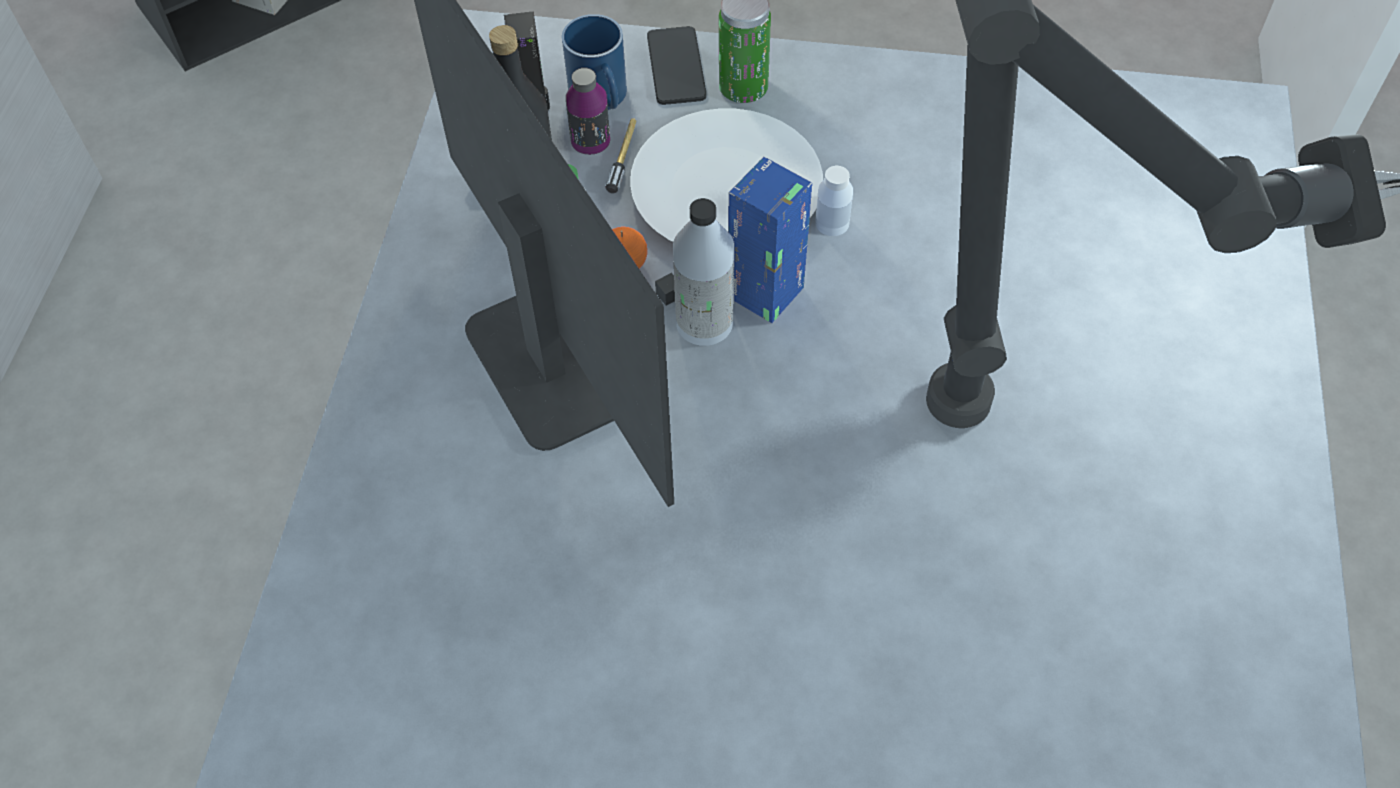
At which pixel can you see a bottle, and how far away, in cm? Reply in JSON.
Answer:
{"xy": [587, 113], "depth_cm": 182.5}

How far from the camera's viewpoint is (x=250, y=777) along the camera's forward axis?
143.3cm

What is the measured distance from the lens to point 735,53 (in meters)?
1.858

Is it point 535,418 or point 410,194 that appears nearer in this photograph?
point 535,418

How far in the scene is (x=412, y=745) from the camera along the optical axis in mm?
1449

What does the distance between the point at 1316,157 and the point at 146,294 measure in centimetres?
220.8

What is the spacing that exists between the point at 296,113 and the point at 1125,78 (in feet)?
5.981

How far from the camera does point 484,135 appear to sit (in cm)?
152.7

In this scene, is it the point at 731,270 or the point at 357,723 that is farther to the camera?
the point at 731,270

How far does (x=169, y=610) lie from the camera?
7.897 ft

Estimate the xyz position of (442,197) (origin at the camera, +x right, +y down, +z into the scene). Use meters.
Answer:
(-0.337, -0.257, 1.852)

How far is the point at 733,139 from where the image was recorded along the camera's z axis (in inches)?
74.49

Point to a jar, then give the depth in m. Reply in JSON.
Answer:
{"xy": [744, 49], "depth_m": 1.849}

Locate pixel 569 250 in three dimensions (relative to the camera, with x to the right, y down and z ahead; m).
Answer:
(-0.129, -0.142, 1.396)

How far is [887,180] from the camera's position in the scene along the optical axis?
185.9cm

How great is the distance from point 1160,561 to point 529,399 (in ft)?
2.420

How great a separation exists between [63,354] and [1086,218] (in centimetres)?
193.2

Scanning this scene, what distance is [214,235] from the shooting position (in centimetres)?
285.7
